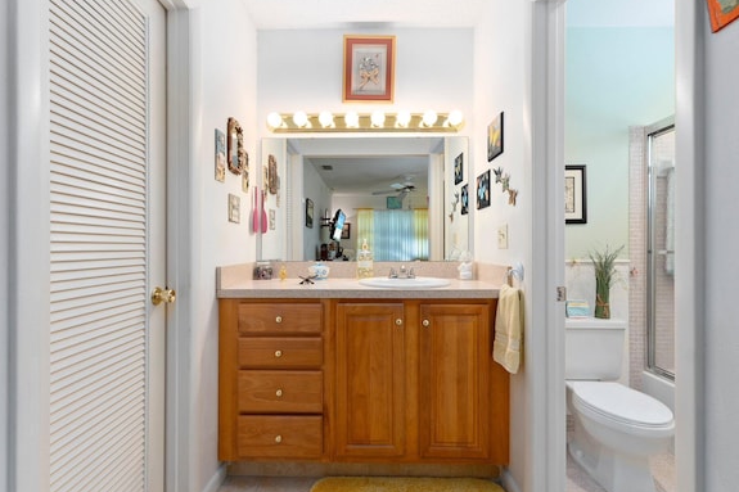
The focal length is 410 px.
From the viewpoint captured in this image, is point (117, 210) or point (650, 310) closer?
point (117, 210)

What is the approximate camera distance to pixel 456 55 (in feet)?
8.27

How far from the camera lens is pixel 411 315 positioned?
1920 mm

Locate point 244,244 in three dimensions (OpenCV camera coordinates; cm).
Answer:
(-71, -1, 230)

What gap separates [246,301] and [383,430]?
2.90 feet

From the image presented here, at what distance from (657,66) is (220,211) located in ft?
9.00

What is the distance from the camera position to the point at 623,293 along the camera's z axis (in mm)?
2577

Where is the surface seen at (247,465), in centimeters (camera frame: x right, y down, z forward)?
(-61, 110, 205)

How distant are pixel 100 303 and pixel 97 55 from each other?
719mm

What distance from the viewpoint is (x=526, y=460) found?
170 centimetres

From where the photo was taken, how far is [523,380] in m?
1.74

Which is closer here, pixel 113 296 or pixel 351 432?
pixel 113 296

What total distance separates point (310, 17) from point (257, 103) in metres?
0.60

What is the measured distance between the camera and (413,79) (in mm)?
2543

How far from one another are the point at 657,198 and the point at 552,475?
1909 millimetres

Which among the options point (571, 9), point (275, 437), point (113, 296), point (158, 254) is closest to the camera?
point (113, 296)

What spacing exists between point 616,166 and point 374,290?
1.82 m

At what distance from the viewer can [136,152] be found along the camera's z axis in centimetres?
137

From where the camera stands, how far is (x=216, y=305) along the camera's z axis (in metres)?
1.89

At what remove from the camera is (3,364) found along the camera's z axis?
757 mm

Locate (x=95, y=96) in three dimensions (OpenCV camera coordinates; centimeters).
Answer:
(-79, -43, 114)

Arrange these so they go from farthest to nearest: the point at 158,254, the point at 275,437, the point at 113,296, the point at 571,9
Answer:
the point at 571,9
the point at 275,437
the point at 158,254
the point at 113,296

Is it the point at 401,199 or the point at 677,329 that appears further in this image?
the point at 401,199
